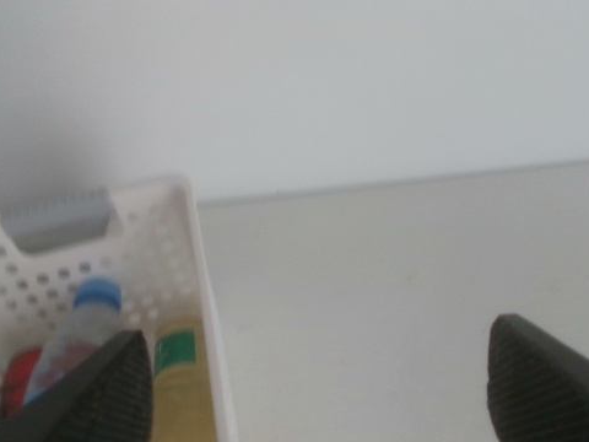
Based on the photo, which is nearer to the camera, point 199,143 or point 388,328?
point 388,328

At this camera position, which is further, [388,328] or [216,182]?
[216,182]

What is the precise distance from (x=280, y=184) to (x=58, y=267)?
227mm

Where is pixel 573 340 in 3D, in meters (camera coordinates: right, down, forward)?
(0.209, 0.090, 0.410)

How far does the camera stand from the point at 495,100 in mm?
490

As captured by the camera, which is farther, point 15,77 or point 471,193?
point 471,193

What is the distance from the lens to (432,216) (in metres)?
0.515

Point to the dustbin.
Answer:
(192, 246)

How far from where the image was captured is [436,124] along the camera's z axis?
0.508 meters

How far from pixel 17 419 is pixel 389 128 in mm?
459

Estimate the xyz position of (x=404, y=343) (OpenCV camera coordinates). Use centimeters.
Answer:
(8.5, 9.5, 42.8)

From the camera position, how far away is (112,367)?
3.84 inches

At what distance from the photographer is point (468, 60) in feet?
1.503

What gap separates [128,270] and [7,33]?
20.0 cm

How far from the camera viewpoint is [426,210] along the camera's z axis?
0.522 metres

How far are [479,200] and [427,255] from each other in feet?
0.278

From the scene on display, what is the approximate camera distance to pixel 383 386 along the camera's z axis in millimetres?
406

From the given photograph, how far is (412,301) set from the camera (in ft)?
1.488
